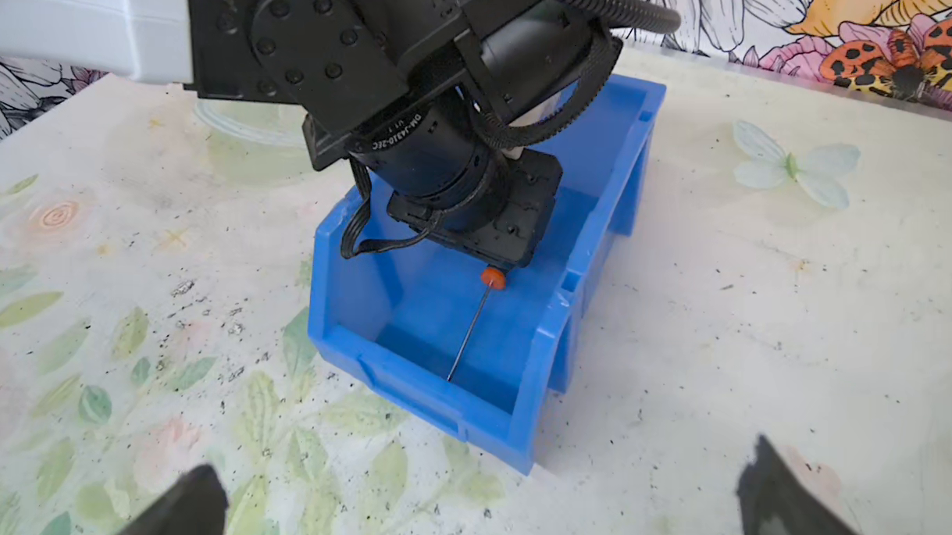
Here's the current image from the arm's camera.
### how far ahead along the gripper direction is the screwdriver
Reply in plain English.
Moving straight along its axis, the tool tip reaches the level of the screwdriver after 26.0 cm.

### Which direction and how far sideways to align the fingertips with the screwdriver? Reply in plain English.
The side offset from the fingertips to the screwdriver works out to 1.6 cm right.

